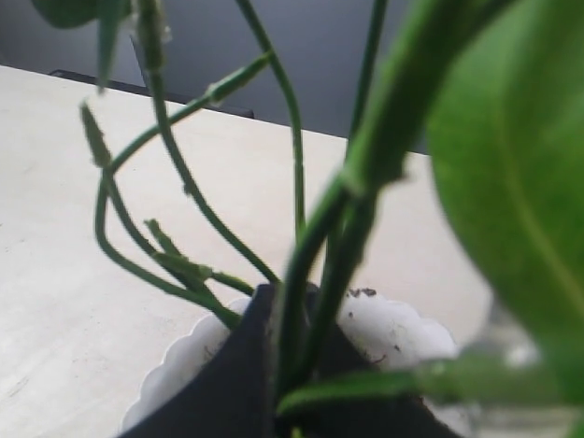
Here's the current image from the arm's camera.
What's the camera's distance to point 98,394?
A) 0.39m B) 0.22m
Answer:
B
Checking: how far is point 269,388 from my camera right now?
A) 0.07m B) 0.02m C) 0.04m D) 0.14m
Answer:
A
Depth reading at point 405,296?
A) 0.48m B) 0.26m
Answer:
B
